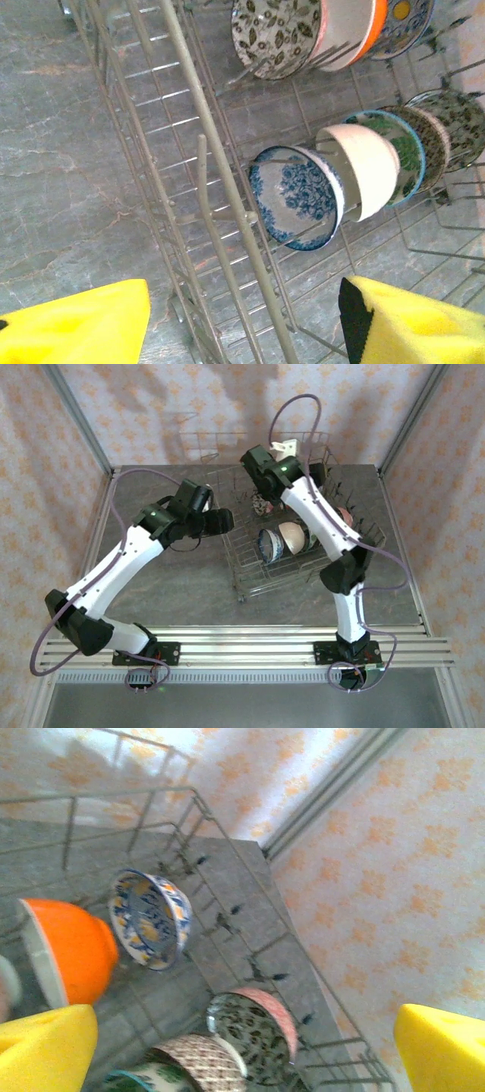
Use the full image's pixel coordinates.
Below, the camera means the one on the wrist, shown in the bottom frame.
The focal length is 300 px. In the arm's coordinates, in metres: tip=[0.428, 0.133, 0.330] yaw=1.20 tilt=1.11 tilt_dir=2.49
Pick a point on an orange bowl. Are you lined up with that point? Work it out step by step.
Orange bowl: pixel (72, 948)
Going straight down, the gripper lands at: (122, 1072)
Offset right in the image ≈ -0.064 m
Offset up in the image ≈ 0.078 m
Image right, in the arm's axes = (cos(yaw), sin(yaw)) = (cos(1.20), sin(1.20)) = (0.362, 0.932)
Image up, in the arm's axes = (-sin(yaw), cos(yaw)) = (-0.932, 0.362)
Move = offset right × image right + offset up × image up = -0.064 × (0.362, 0.932) + 0.078 × (-0.932, 0.362) = (-0.096, -0.031) m
New position = tip + move = (0.428, 0.133) + (-0.096, -0.031) = (0.332, 0.102) m
Length of the move = √((-0.096)² + (-0.031)²) = 0.101 m
Lined up (within 0.02 m)? 0.101 ≥ 0.02, so no
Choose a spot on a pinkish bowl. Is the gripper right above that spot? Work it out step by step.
Pinkish bowl: pixel (254, 1023)
Going straight down, the gripper lands at: (122, 1072)
Offset right in the image ≈ 0.146 m
Offset up in the image ≈ 0.060 m
Image right, in the arm's axes = (cos(yaw), sin(yaw)) = (cos(1.20), sin(1.20)) = (0.362, 0.932)
Image up, in the arm's axes = (-sin(yaw), cos(yaw)) = (-0.932, 0.362)
Move = offset right × image right + offset up × image up = 0.146 × (0.362, 0.932) + 0.060 × (-0.932, 0.362) = (-0.003, 0.158) m
New position = tip + move = (0.428, 0.133) + (-0.003, 0.158) = (0.425, 0.291) m
Length of the move = √((-0.003)² + 0.158²) = 0.158 m
Lined up (within 0.02 m)? 0.158 ≥ 0.02, so no
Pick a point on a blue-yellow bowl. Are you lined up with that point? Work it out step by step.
Blue-yellow bowl: pixel (147, 918)
Going straight down, the gripper lands at: (122, 1072)
Offset right in the image ≈ 0.002 m
Offset up in the image ≈ 0.182 m
Image right, in the arm's axes = (cos(yaw), sin(yaw)) = (cos(1.20), sin(1.20)) = (0.362, 0.932)
Image up, in the arm's axes = (-sin(yaw), cos(yaw)) = (-0.932, 0.362)
Move = offset right × image right + offset up × image up = 0.002 × (0.362, 0.932) + 0.182 × (-0.932, 0.362) = (-0.169, 0.068) m
New position = tip + move = (0.428, 0.133) + (-0.169, 0.068) = (0.259, 0.201) m
Length of the move = √((-0.169)² + 0.068²) = 0.182 m
Lined up (within 0.02 m)? 0.182 ≥ 0.02, so no
